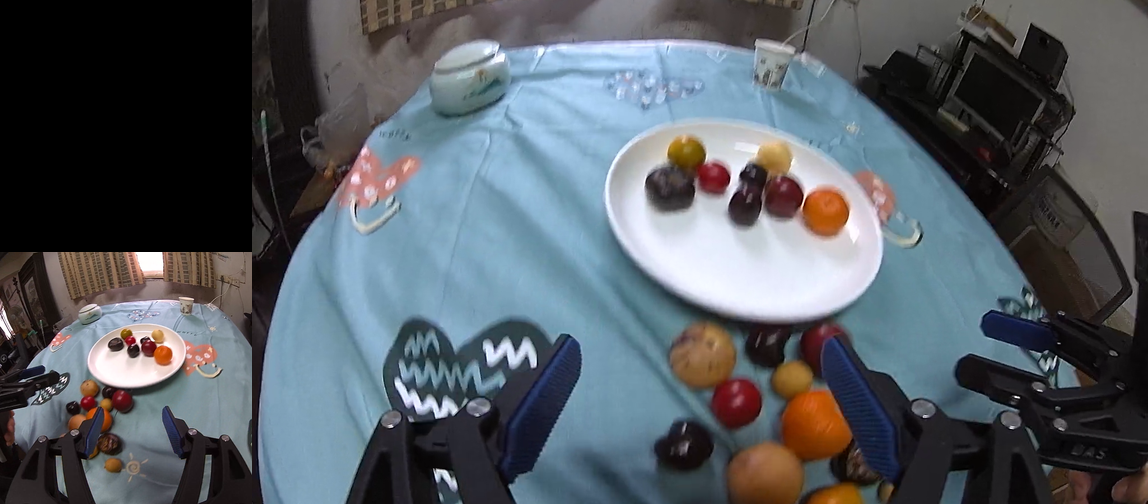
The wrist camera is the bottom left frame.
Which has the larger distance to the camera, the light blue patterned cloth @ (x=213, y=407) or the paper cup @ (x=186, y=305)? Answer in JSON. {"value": "paper cup"}
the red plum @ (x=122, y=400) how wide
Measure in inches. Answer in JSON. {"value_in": 1.7}
